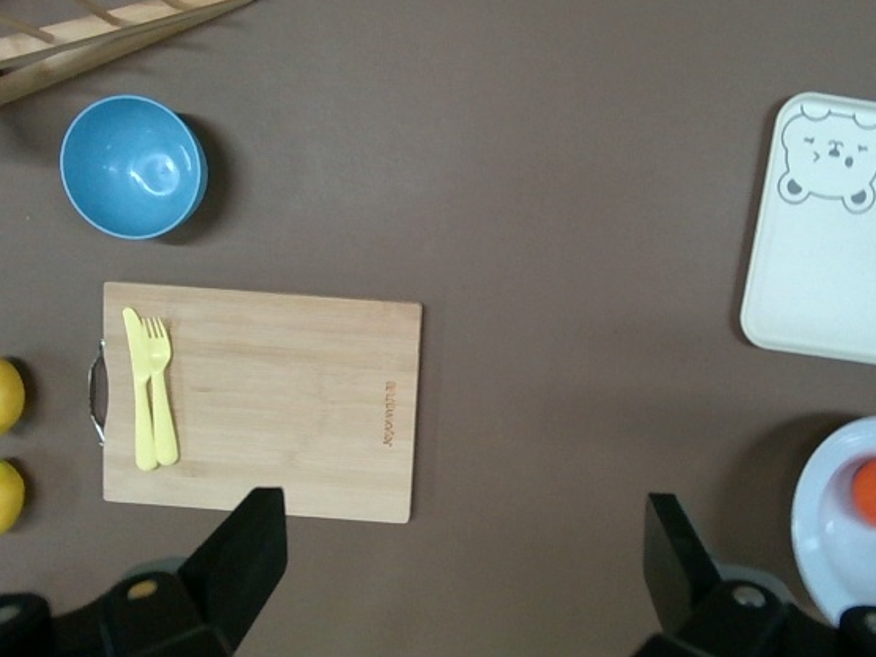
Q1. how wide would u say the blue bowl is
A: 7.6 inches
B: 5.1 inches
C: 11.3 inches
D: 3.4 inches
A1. B

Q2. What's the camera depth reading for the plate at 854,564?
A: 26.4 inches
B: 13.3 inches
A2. A

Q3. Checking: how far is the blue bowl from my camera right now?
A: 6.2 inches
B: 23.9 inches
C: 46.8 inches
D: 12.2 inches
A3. B

